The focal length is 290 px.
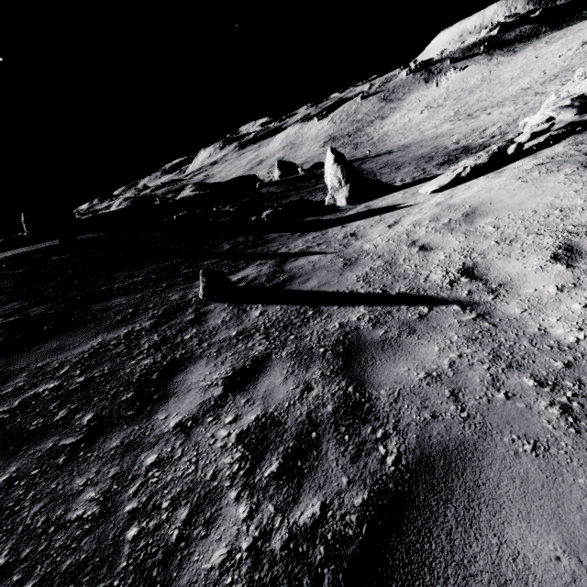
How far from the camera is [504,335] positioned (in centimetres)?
289

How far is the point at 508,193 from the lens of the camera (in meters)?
5.84

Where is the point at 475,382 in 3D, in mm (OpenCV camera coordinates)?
(1505, 739, 2426)

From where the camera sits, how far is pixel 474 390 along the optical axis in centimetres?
236

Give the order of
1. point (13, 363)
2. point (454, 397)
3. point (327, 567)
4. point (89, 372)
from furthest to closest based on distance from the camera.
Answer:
point (13, 363) → point (89, 372) → point (454, 397) → point (327, 567)

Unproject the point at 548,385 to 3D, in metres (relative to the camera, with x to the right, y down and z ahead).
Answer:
(1.96, 0.71, 2.25)

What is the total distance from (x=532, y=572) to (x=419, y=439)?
79 cm

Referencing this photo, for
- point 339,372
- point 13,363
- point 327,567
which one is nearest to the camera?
point 327,567

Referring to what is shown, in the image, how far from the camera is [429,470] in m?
1.86

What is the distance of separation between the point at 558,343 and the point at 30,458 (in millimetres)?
4772

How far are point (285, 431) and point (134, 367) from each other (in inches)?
92.9

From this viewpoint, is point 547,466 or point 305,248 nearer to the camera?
point 547,466

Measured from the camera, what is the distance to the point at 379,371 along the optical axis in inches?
110

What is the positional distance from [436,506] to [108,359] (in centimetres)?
405

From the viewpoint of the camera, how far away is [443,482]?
1.78 m

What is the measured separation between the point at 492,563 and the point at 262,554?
1160 mm

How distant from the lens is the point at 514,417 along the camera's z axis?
207cm

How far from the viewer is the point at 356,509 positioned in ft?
5.74

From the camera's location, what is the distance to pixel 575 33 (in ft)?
164

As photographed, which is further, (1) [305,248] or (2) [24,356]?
(1) [305,248]

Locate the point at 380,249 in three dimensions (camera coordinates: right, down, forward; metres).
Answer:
(1.80, -0.90, 6.09)

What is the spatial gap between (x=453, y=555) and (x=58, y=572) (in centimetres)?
224

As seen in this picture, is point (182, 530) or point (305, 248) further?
point (305, 248)
